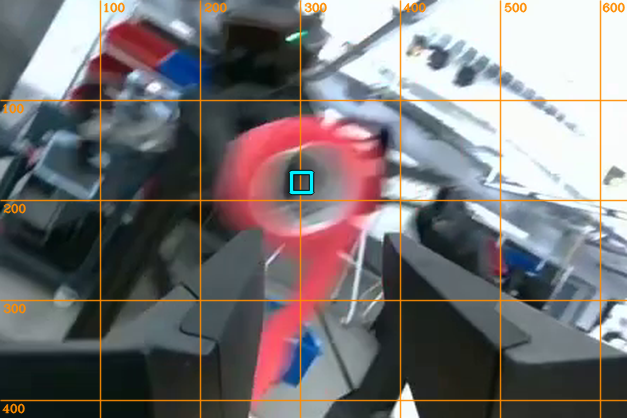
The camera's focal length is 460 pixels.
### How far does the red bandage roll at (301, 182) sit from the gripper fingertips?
1.9in.

